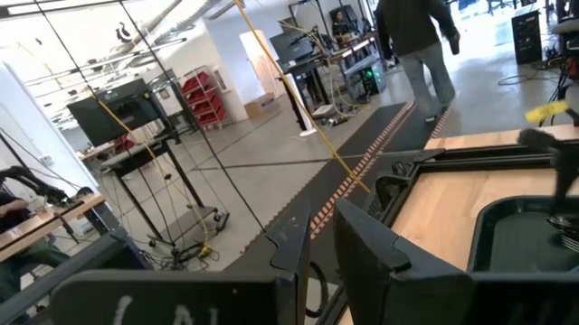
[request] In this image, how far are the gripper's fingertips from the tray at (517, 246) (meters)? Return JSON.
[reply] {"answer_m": 0.445}
